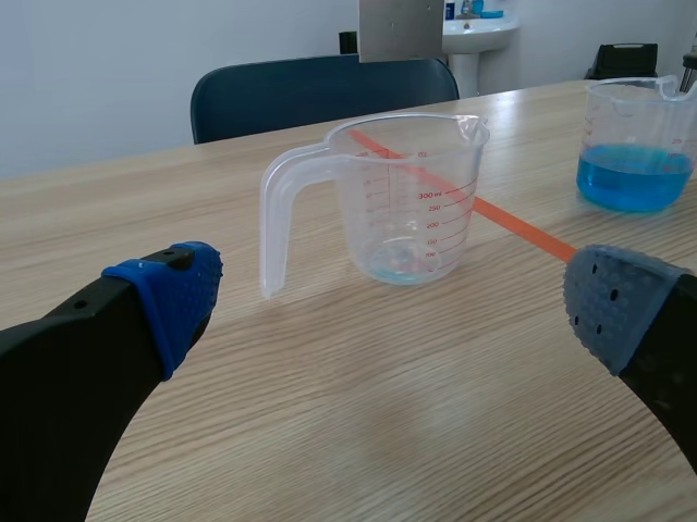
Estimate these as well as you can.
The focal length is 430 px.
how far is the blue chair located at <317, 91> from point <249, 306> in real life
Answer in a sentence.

It comes to 0.522 m.

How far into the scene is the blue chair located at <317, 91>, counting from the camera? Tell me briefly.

Close to 0.686 m.

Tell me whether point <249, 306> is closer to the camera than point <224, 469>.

no

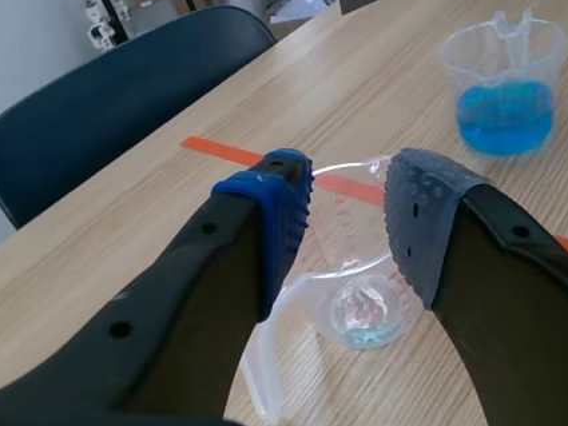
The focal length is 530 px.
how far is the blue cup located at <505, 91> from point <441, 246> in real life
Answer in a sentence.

It comes to 0.300 m.

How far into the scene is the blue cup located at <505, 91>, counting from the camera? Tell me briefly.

Close to 0.375 m.

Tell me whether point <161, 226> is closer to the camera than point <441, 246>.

no

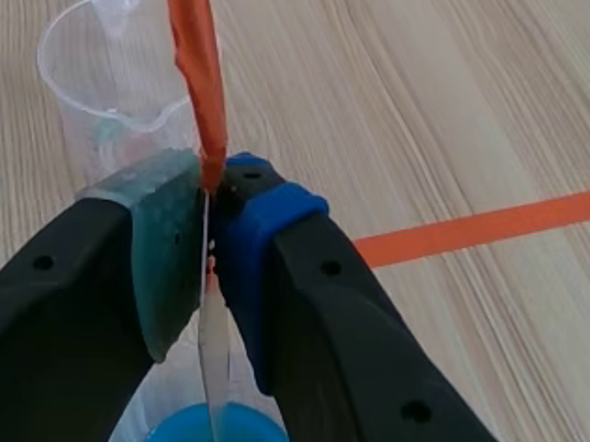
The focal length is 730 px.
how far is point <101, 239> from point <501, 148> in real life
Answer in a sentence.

It comes to 0.430 m.

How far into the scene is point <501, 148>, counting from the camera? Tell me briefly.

Close to 0.488 m.

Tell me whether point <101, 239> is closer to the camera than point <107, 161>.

yes

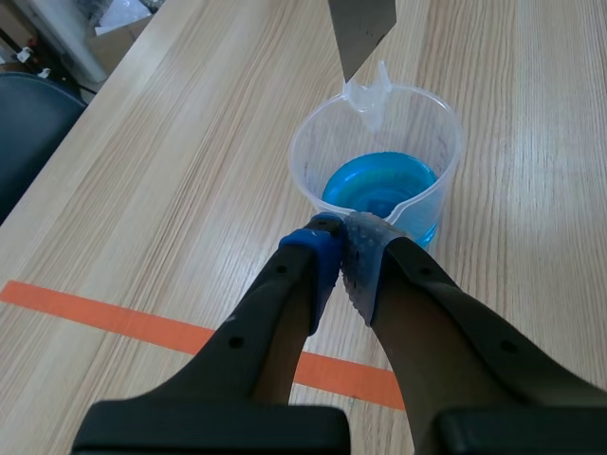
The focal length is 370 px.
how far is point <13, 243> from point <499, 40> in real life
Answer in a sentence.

It comes to 0.508 m.

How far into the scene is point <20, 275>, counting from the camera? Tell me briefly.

Close to 0.344 m.

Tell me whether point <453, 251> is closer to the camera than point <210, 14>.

yes

